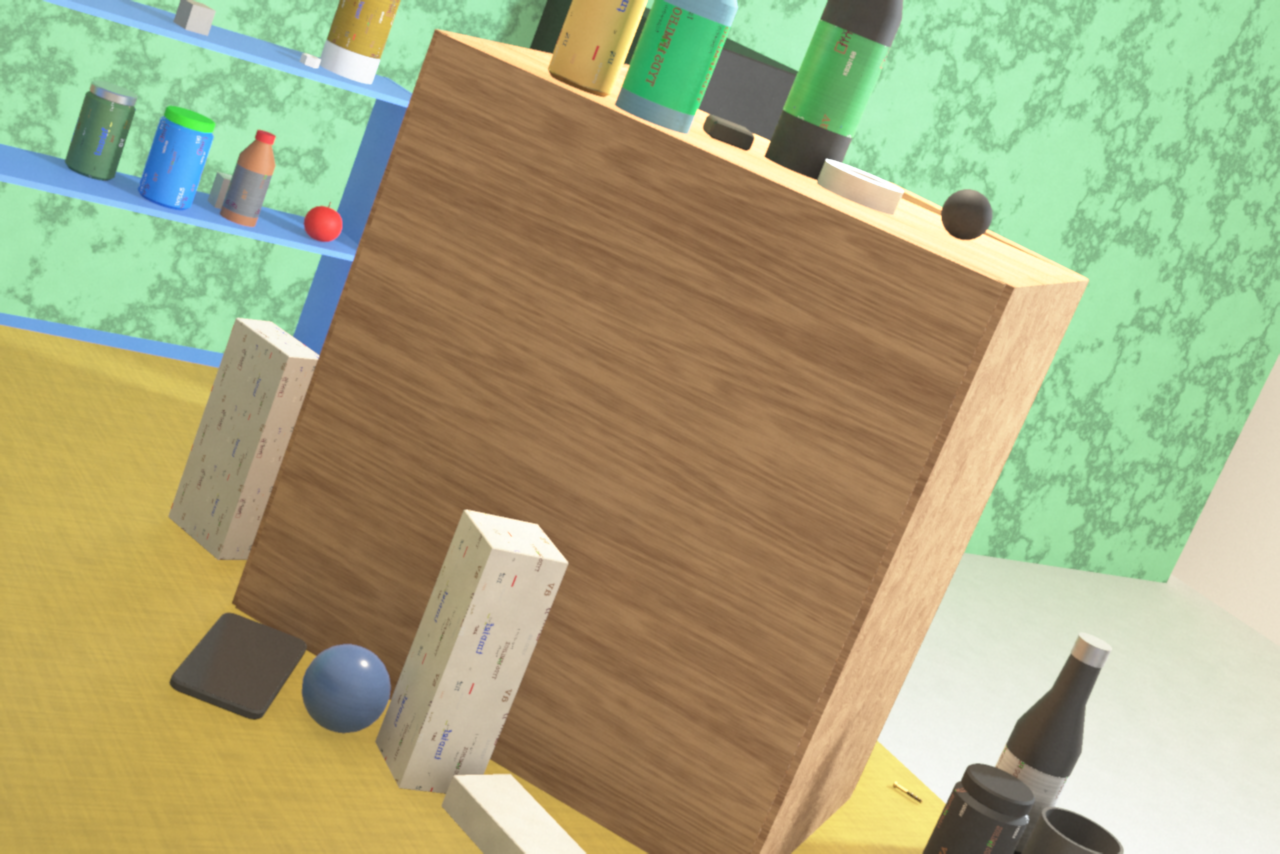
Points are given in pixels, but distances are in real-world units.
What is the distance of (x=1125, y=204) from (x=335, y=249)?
334.5 cm

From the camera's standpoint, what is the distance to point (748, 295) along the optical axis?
4.428 feet

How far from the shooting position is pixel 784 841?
1462 mm

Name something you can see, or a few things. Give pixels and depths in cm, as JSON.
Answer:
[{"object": "ball", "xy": [345, 688], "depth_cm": 138.0}]

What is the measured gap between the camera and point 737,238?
4.426ft

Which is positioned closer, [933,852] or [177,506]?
[933,852]

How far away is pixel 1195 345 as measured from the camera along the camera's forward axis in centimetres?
611.0

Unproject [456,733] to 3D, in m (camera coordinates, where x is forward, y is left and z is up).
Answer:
(1.370, 0.135, -0.226)

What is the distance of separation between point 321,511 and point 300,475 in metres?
0.035

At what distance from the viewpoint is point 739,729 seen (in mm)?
1383

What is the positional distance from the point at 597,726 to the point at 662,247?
1.216 ft

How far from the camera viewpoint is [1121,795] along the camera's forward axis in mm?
4362

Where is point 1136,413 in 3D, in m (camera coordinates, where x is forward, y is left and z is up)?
(6.094, -1.628, 0.044)

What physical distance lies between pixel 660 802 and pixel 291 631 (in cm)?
34.6

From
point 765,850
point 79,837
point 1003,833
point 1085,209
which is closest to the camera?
point 79,837

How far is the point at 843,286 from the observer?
4.333 feet

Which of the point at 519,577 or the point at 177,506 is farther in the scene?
the point at 177,506

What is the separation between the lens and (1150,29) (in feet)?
17.616
